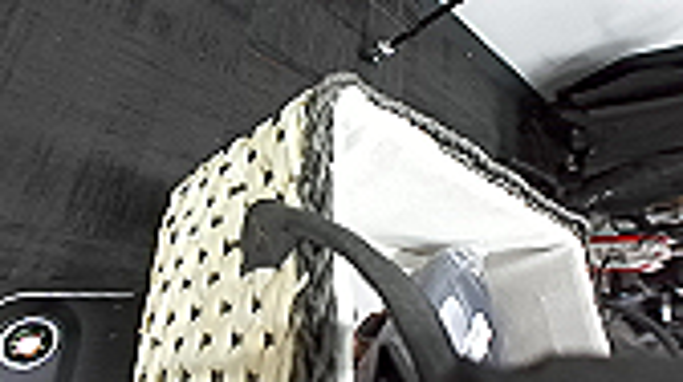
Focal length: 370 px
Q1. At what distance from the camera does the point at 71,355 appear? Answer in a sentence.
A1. From the viewpoint of this photo, the point at 71,355 is 64cm away.

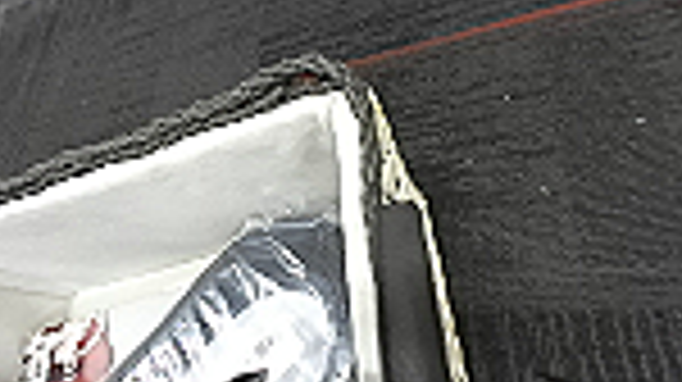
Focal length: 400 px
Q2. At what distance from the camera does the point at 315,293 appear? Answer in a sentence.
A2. From the viewpoint of this photo, the point at 315,293 is 24cm away.

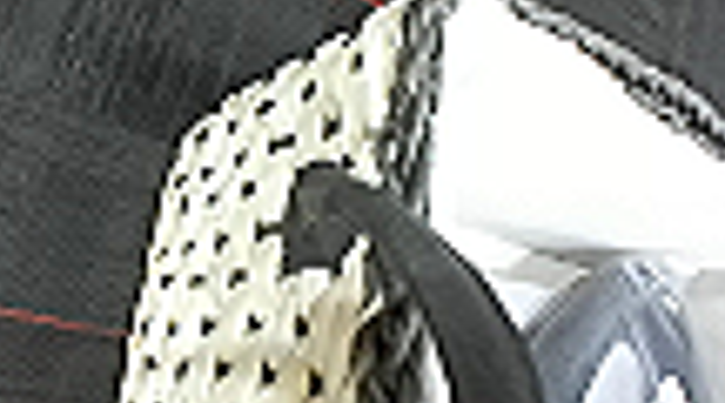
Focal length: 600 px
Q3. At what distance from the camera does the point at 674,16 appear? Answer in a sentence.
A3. From the viewpoint of this photo, the point at 674,16 is 107cm away.

